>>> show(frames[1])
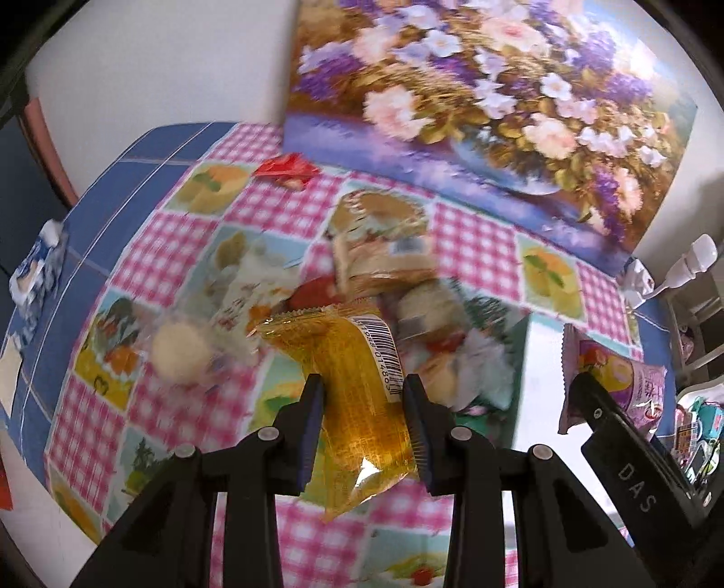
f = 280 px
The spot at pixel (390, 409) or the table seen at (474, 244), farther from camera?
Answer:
The table seen at (474, 244).
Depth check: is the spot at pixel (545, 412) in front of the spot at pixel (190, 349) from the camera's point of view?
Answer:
No.
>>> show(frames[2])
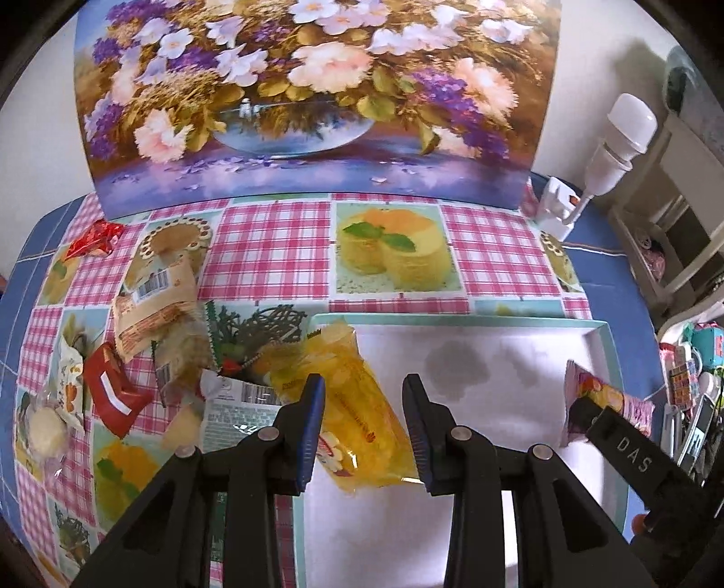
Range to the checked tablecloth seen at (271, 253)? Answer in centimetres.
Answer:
24.9 cm.
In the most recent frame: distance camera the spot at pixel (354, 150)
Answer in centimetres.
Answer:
25.4 cm.
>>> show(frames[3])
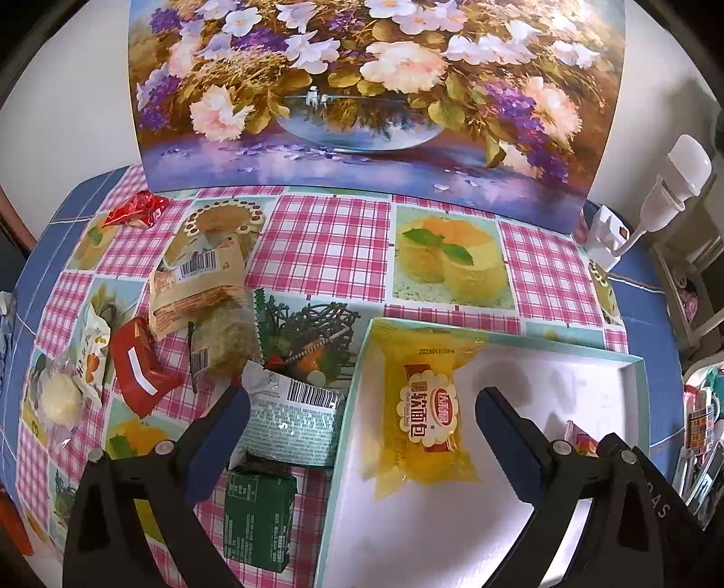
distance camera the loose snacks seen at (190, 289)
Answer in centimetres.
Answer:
18.7 cm.
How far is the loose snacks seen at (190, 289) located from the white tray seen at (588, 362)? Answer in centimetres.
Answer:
35.2 cm.
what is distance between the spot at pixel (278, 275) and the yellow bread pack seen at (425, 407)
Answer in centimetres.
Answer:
16.3 cm.
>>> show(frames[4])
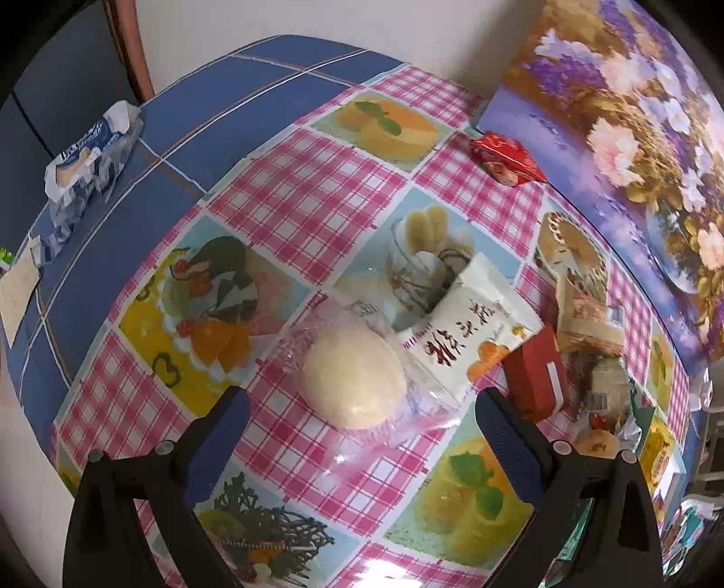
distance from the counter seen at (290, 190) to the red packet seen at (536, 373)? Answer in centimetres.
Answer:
22.8 cm.
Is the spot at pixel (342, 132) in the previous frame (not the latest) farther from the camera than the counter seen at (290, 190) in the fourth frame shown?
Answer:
Yes.
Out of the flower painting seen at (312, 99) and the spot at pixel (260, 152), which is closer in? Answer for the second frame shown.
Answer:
The flower painting seen at (312, 99).
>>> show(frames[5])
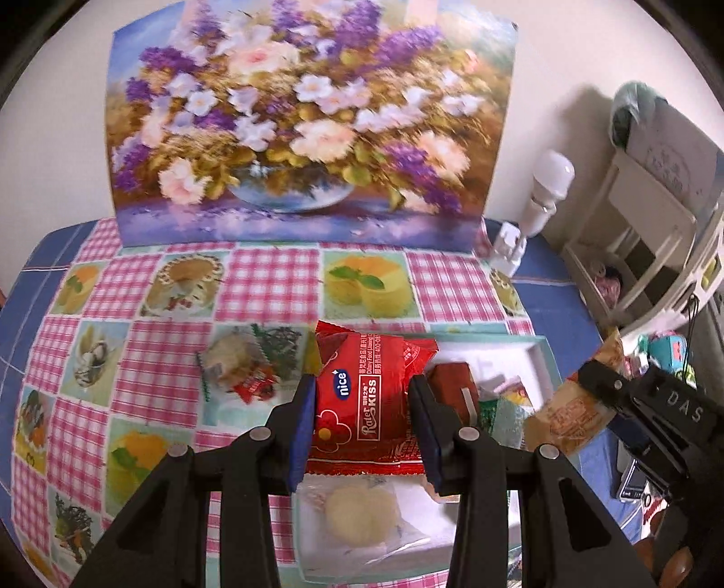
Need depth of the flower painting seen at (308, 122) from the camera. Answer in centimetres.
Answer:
27.7 cm.
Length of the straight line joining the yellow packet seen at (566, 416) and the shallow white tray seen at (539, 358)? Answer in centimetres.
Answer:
21.2 cm.
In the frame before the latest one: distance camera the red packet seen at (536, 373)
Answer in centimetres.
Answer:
15.7 cm.
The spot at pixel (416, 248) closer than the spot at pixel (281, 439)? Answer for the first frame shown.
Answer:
No.
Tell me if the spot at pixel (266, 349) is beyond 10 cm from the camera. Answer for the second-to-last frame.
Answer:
Yes.
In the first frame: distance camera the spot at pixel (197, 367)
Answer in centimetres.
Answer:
19.5 cm.
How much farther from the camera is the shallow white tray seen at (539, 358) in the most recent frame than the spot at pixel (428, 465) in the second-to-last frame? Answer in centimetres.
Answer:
14.3 cm.
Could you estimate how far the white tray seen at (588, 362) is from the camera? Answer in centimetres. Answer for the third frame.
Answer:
19.2 cm.
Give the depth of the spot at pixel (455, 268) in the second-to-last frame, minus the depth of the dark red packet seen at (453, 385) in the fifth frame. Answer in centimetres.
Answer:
-4.8 cm.
